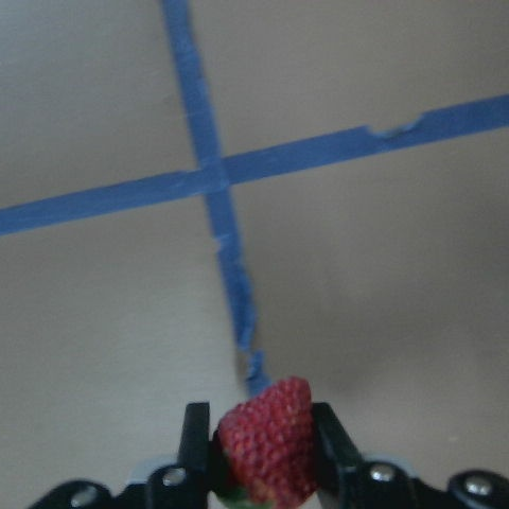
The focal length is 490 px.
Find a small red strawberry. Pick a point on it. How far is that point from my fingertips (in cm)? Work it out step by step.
Where the fingertips would meet: at (259, 433), depth ≈ 16.0 cm
Small red strawberry: at (266, 439), depth ≈ 12.7 cm
Forward = object depth − fingertip depth = 12.7 − 16.0 = -3.3 cm
Right of the fingertips ≈ -0.1 cm
Down from the fingertips ≈ -1.0 cm
Straight-line distance = √(forward² + right² + down²) = √((-3.3)² + (-0.1)² + (-1.0)²) = 3.4 cm
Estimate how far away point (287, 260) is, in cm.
17.1
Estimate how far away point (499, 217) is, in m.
0.158
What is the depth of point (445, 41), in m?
0.155
